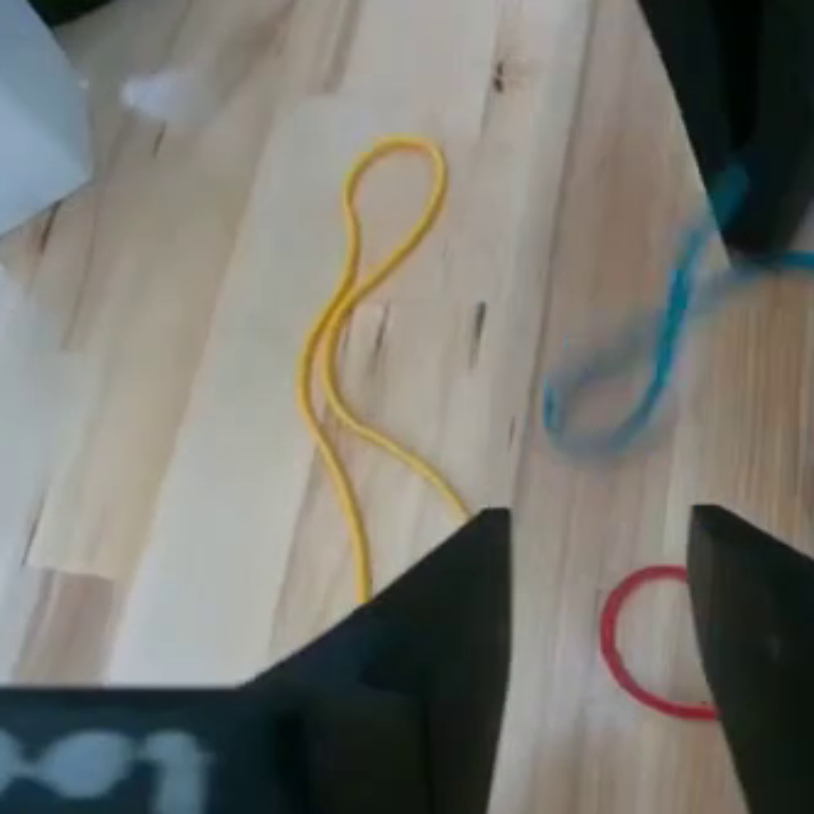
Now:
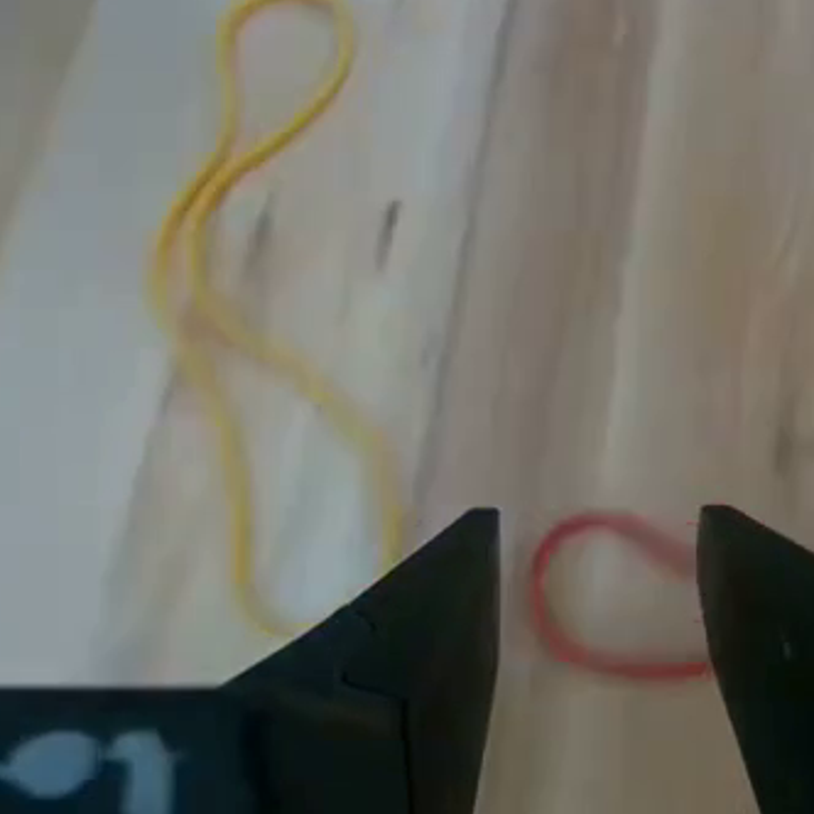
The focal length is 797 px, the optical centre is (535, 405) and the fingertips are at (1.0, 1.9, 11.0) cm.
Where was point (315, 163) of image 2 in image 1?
[418, 279]
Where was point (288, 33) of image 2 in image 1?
[395, 177]
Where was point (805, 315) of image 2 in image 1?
out of view
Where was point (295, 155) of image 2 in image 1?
[403, 275]
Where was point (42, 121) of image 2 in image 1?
[223, 271]
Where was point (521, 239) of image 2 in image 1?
[588, 323]
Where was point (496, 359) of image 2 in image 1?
[569, 434]
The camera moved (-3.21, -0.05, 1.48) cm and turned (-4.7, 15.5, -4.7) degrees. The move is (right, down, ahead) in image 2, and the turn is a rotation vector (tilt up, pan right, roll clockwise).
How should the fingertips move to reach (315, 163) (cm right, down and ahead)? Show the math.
Same point in image 1: (418, 279)
Lens distortion: small
With the camera's turn undone = (418, 279) rotated by (4.7, -15.5, 4.7) degrees = (194, 178)
Parallax in x = 194 - 315 = -121 px
Pixels from centre = 194 - 535 = -341 px
Depth = (focal length · move right - pixels from centre · move ahead) / parallax = (797 · (-3.21) - (-341) · 1.48) / (-121) = (-2558.37 - (-504.68)) / (-121) = -2053.69 / (-121) = 17.0 cm
Right of the camera = (x - centre x) · depth / focal length = (315 - 535) · 17.0 / 797 = -4.7 cm
Down from the camera = (y - centre y) · depth / focal length = (163 - 405) · 17.0 / 797 = -5.2 cm
From the fingertips = (right, down, depth) - fingertips = (-4.7, -5.2, 17.0) - (1.0, 1.9, 11.0) = (-5.7, -7.1, 6.0) cm
Would the fingertips close on that exact spot? no
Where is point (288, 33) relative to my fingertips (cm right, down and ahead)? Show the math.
Same point in image 1: (395, 177)
Lens distortion: small
With the camera's turn undone = (395, 177) rotated by (4.7, -15.5, 4.7) degrees = (173, 58)
Parallax in x = 173 - 288 = -115 px
Pixels from centre = 173 - 535 = -362 px
Depth = (focal length · move right - pixels from centre · move ahead) / parallax = (797 · (-3.21) - (-362) · 1.48) / (-115) = (-2558.37 - (-535.76)) / (-115) = -2022.61 / (-115) = 17.6 cm
Right of the camera = (x - centre x) · depth / focal length = (288 - 535) · 17.6 / 797 = -5.5 cm
Down from the camera = (y - centre y) · depth / focal length = (33 - 405) · 17.6 / 797 = -8.2 cm
From the fingertips = (right, down, depth) - fingertips = (-5.5, -8.2, 17.6) - (1.0, 1.9, 11.0) = (-6.5, -10.1, 6.6) cm
Would the fingertips close on that exact spot? no
